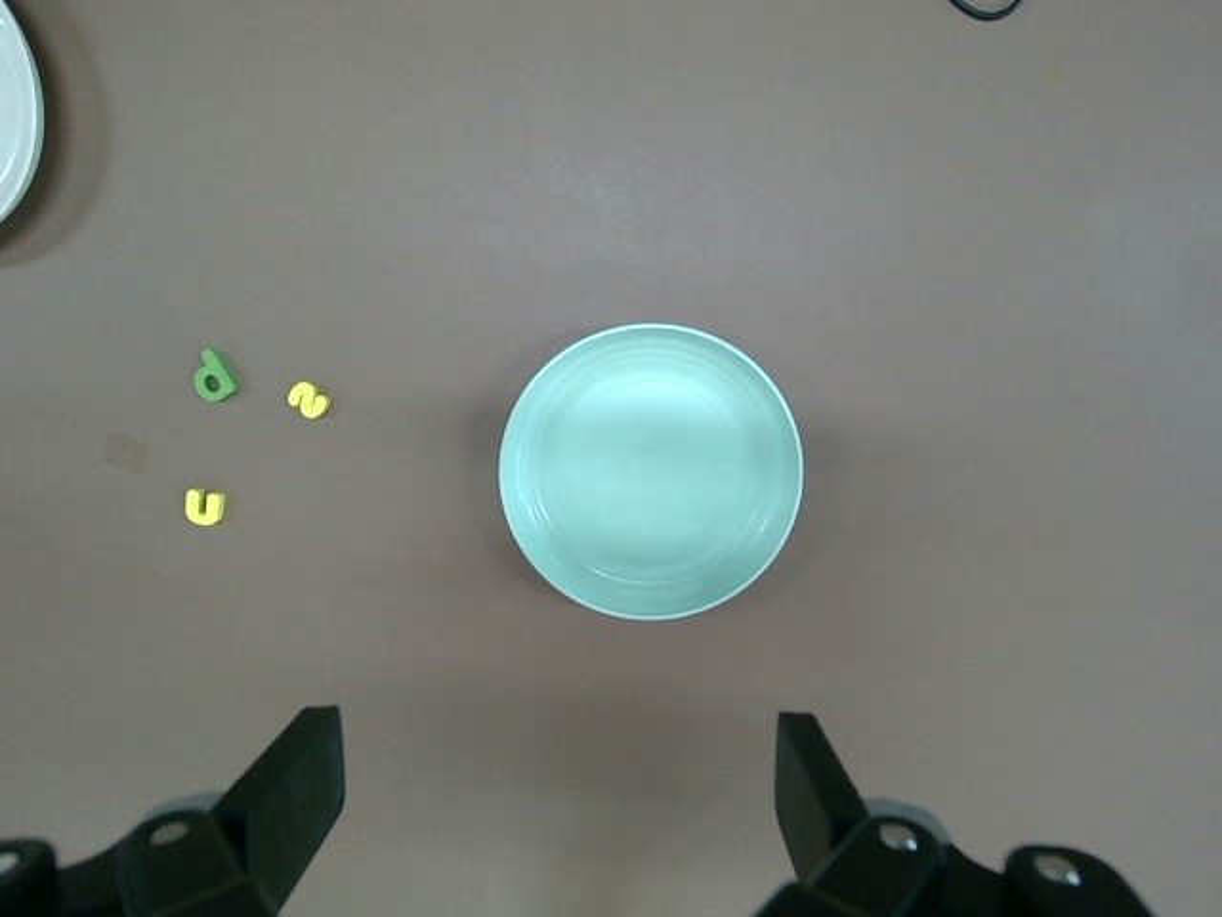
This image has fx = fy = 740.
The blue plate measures 19.6 centimeters across.
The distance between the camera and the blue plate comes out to 49.7 centimeters.
